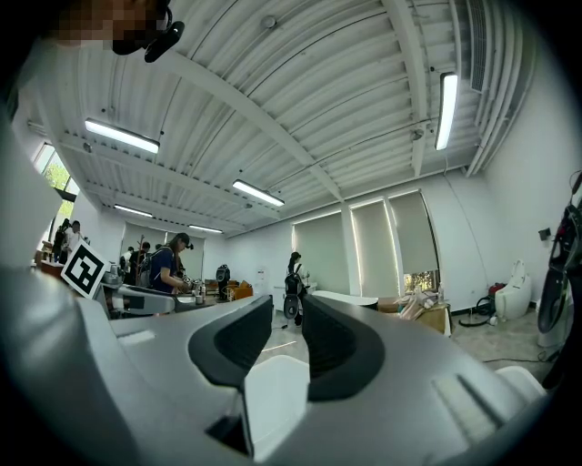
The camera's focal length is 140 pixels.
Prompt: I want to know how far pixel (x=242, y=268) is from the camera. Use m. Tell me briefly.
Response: Depth: 5.16 meters.

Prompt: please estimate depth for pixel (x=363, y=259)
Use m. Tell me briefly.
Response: Estimated at 2.80 meters.

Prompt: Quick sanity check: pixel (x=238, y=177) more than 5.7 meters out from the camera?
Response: No

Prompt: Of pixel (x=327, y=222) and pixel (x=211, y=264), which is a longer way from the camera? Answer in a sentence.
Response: My answer is pixel (x=211, y=264).

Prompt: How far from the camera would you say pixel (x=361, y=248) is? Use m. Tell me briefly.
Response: 2.88 meters.

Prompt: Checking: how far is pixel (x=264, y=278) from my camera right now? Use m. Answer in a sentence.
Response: That's 4.30 meters.

